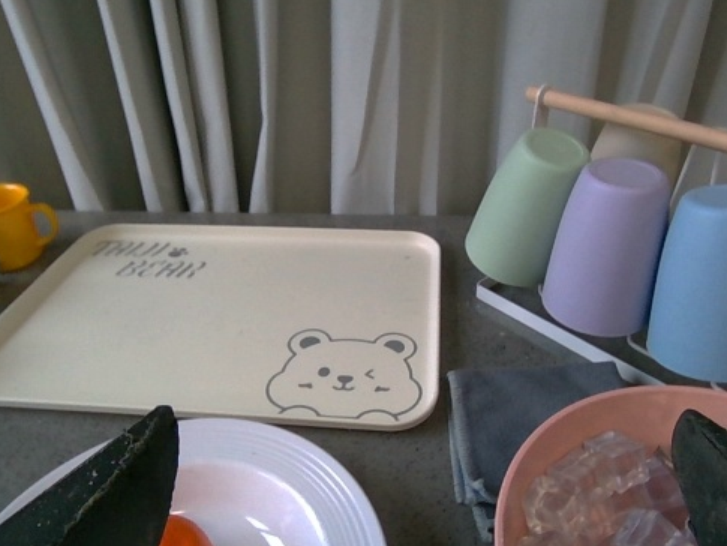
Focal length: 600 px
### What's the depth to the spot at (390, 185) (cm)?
65.4

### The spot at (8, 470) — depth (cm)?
38.8

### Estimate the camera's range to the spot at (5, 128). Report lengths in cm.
70.0

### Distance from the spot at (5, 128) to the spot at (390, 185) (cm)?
45.2

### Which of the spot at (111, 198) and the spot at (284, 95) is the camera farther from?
spot at (111, 198)

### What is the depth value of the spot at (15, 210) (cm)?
59.2

